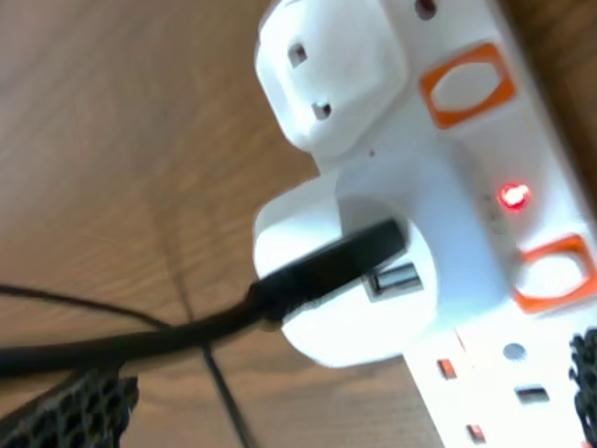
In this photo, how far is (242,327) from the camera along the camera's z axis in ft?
0.227

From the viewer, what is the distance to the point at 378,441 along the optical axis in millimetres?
197

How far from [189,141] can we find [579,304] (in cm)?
17.3

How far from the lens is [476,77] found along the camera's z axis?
0.369 feet

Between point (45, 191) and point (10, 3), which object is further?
point (45, 191)

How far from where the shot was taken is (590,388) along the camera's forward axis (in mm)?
79

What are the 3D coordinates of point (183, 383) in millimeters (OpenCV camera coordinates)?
(-68, 94, 276)

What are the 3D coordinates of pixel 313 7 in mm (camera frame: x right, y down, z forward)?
(4, -62, 127)

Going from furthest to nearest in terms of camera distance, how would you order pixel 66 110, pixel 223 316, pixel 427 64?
pixel 66 110
pixel 427 64
pixel 223 316

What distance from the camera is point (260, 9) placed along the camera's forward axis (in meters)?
0.172

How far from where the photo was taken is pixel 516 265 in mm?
106

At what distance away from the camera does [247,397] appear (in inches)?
9.61

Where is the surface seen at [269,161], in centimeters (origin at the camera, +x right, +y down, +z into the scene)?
(-1.2, -2.6, 19.1)

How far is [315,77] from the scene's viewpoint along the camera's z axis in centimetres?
13.4

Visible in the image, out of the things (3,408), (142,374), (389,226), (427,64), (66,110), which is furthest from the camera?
(3,408)

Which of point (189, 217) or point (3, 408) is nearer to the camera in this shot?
point (189, 217)

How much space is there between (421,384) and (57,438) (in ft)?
0.343

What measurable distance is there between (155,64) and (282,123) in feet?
0.340

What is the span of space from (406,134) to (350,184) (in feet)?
0.099

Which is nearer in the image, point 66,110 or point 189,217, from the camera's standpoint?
point 189,217

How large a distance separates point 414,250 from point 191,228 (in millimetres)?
158

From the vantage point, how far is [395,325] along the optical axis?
104 mm

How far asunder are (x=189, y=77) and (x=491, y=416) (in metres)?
0.178
